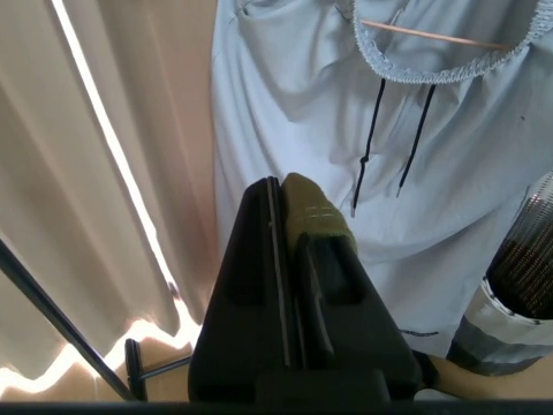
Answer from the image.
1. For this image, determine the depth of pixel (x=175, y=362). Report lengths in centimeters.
104.0 cm
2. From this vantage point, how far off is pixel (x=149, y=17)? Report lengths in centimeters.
52.5 cm
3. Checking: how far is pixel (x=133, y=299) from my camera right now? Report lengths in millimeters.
1000 mm
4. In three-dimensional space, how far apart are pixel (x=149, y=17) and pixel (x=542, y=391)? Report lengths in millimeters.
1199 mm
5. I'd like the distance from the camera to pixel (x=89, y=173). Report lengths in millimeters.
691 mm
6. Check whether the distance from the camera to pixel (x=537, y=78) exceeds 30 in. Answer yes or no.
No
